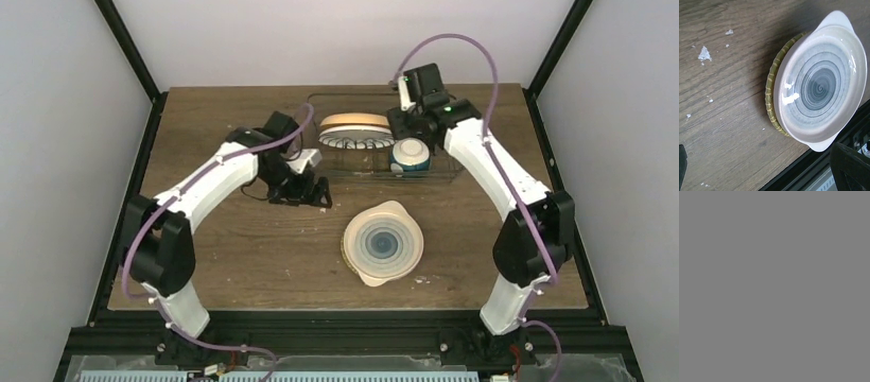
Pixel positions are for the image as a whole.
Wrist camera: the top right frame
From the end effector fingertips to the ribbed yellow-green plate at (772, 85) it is 13.3 centimeters.
